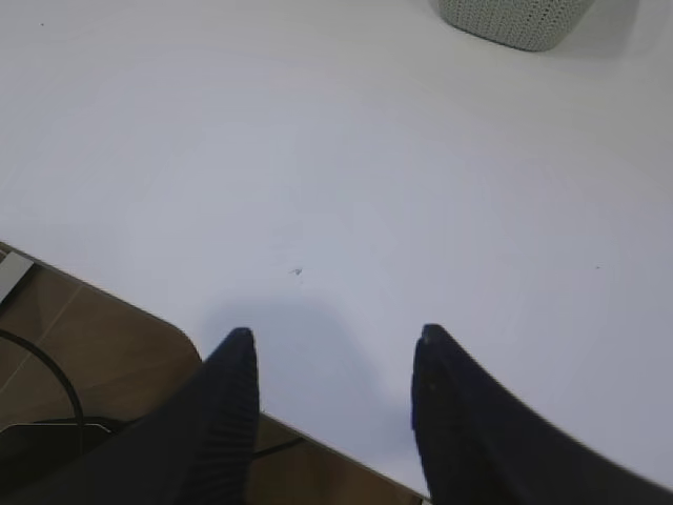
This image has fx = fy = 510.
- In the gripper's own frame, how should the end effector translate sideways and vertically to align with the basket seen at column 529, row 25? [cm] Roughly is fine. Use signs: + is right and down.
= 18, -5
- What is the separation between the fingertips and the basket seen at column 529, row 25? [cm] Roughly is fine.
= 43
